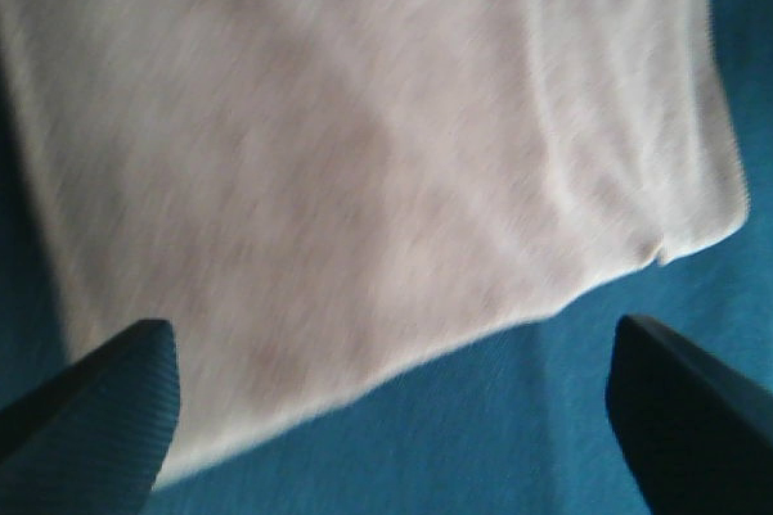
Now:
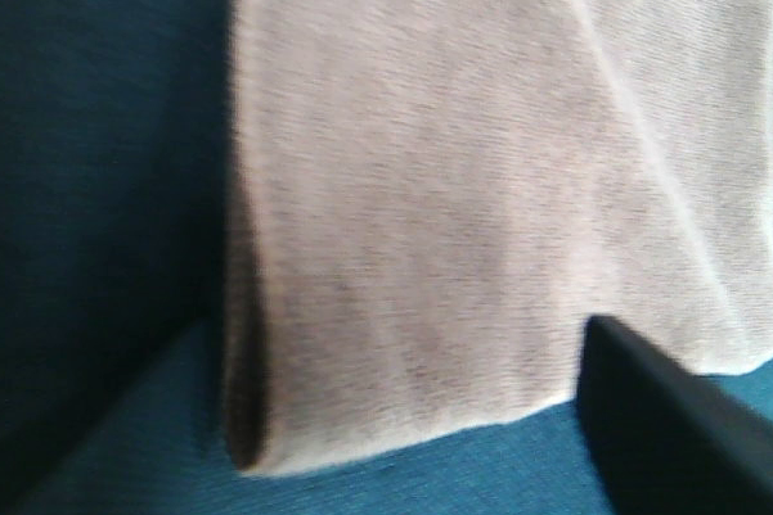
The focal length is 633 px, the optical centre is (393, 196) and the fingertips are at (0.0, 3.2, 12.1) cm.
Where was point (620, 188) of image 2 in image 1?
[416, 193]
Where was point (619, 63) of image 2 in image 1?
[395, 92]
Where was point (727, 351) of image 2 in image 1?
[532, 302]
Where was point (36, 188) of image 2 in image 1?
out of view
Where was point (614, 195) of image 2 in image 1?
[412, 200]
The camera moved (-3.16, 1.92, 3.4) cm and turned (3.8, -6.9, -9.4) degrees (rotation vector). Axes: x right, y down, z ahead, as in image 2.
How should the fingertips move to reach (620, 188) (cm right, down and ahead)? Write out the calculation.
Same point in image 1: (416, 193)
Lens distortion: small
With the camera's turn undone = (416, 193) rotated by (-3.8, 6.9, 9.4) degrees = (490, 245)
Shift in x = 490 - 620 = -130 px
Pixels from centre = 490 - 393 = 97 px
Depth = (focal length · move right - pixels from centre · move ahead) / shift = (633 · (-3.16) - 97 · 3.4) / (-130) = (-2000.28 - 329.8) / (-130) = -2330.08 / (-130) = 17.9 cm
Right of the camera = (x - centre x) · depth / focal length = (620 - 393) · 17.9 / 633 = 6.4 cm
Down from the camera = (y - centre y) · depth / focal length = (188 - 196) · 17.9 / 633 = -0.2 cm
From the fingertips = (right, down, depth) - fingertips = (6.4, -0.2, 17.9) - (0.0, 3.2, 12.1) = (6.4, -3.4, 5.8) cm
If I closed now, would that point be between the fingertips? no
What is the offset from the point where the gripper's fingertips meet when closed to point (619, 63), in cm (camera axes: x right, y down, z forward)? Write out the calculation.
Same point in image 1: (395, 92)
Lens distortion: small
With the camera's turn undone = (395, 92) rotated by (-3.8, 6.9, 9.4) degrees = (485, 142)
Shift in x = 485 - 619 = -134 px
Pixels from centre = 485 - 393 = 92 px
Depth = (focal length · move right - pixels from centre · move ahead) / shift = (633 · (-3.16) - 92 · 3.4) / (-134) = (-2000.28 - 312.8) / (-134) = -2313.08 / (-134) = 17.3 cm
Right of the camera = (x - centre x) · depth / focal length = (619 - 393) · 17.3 / 633 = 6.2 cm
Down from the camera = (y - centre y) · depth / focal length = (63 - 196) · 17.3 / 633 = -3.6 cm
From the fingertips = (right, down, depth) - fingertips = (6.2, -3.6, 17.3) - (0.0, 3.2, 12.1) = (6.2, -6.8, 5.2) cm
If I closed now, would that point be between the fingertips? no
